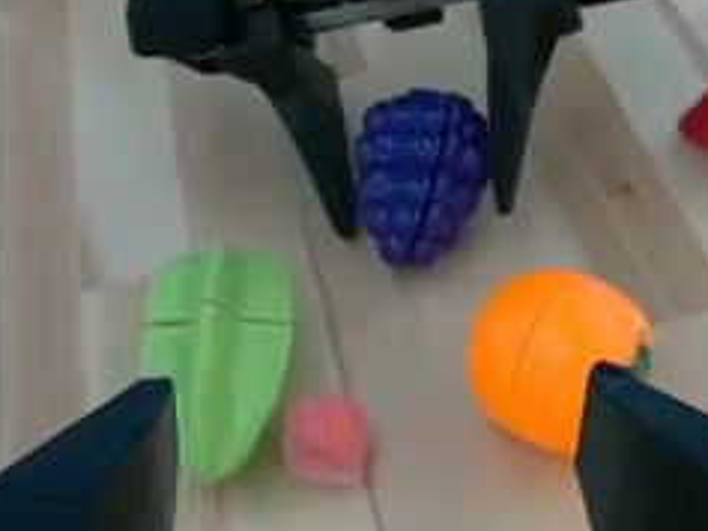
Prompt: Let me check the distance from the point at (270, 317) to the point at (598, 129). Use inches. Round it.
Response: 6

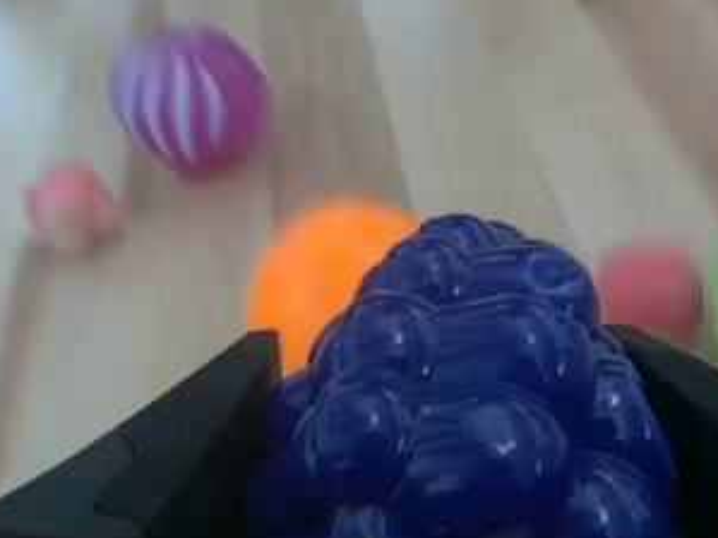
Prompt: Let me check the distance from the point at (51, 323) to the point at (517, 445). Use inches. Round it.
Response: 8

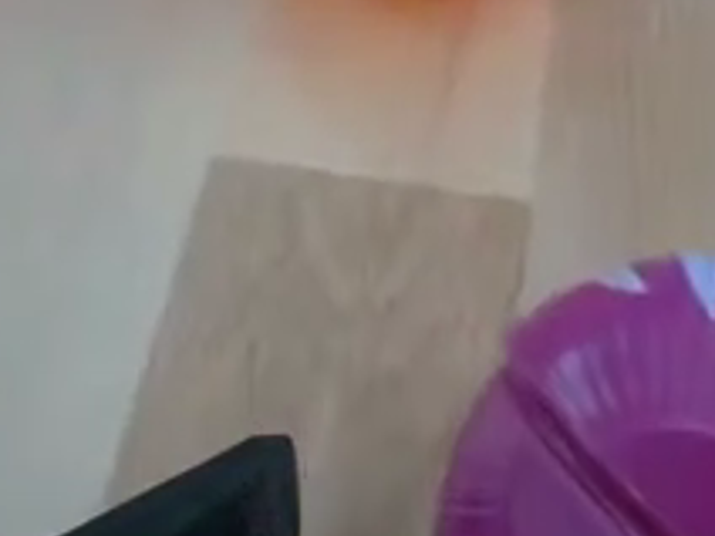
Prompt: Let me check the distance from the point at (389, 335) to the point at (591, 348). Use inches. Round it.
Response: 2

